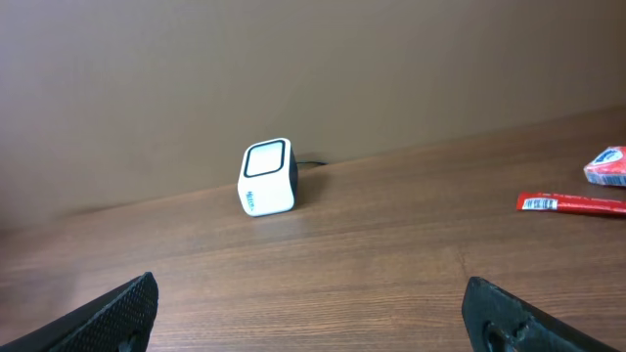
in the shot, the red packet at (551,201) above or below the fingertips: Above.
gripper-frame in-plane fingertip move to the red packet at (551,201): Right 28 centimeters, then down 11 centimeters.
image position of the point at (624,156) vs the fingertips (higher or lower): Higher.
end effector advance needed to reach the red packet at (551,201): 25 centimeters.
